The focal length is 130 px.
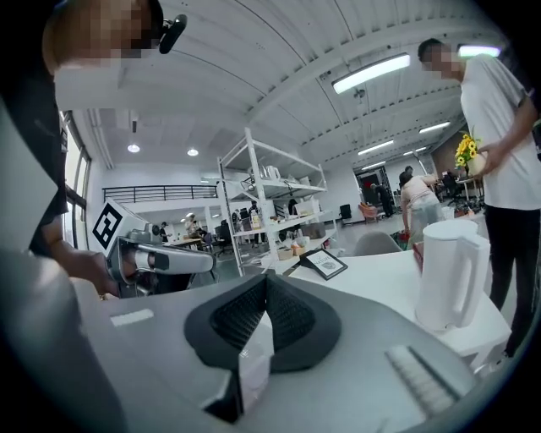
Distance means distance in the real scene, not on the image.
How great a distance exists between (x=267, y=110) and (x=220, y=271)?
3.07 metres

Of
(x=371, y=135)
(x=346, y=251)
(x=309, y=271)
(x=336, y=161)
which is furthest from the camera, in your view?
(x=336, y=161)

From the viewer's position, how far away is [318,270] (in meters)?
0.58

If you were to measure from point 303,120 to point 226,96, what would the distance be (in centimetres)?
157.5

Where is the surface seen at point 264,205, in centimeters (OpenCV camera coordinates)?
(-3.5, -6.0, 106.4)

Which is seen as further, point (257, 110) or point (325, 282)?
point (257, 110)

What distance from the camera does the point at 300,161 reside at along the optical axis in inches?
72.60

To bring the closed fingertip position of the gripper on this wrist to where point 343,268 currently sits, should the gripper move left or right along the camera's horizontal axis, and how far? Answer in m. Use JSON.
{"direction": "right", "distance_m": 0.385}

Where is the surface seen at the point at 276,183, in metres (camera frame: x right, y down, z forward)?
(0.085, -0.290, 1.255)

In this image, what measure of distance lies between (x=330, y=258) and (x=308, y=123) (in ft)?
9.25

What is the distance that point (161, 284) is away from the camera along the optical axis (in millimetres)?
146

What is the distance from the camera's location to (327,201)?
5334mm

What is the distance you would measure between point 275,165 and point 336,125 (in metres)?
2.21

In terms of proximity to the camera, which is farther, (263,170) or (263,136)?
(263,136)

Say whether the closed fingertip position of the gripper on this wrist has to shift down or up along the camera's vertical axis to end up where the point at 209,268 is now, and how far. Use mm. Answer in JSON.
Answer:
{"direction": "down", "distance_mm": 23}

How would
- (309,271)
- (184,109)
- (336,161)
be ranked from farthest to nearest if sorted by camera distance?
(336,161) > (184,109) > (309,271)

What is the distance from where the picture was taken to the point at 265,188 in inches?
50.21

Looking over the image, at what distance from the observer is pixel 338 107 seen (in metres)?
1.93

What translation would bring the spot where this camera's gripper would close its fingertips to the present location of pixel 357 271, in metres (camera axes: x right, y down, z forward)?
(0.436, 0.229, 0.402)

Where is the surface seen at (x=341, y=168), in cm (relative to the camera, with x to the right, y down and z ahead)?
(311.3, -184.0, 484.3)

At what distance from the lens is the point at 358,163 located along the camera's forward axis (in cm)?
467.5

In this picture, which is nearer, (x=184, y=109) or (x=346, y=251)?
(x=184, y=109)

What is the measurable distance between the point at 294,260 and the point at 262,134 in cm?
228.6

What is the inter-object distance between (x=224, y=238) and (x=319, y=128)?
4.18 meters

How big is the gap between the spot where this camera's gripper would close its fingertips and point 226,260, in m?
3.49

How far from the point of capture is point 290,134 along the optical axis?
2686 mm

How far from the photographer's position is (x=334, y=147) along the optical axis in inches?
144.17
